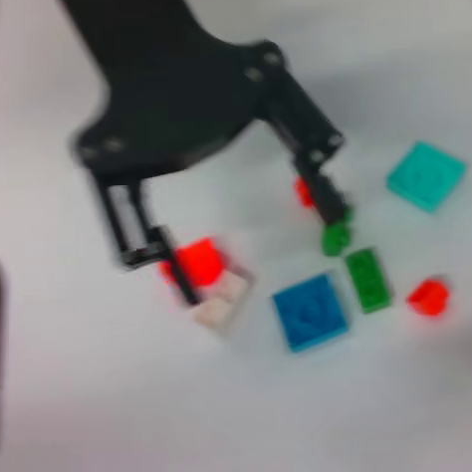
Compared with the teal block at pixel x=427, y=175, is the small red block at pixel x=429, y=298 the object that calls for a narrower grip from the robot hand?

Yes.

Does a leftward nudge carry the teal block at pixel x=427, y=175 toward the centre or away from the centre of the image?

Toward the centre.

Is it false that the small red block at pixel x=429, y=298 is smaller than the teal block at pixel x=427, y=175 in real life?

No.

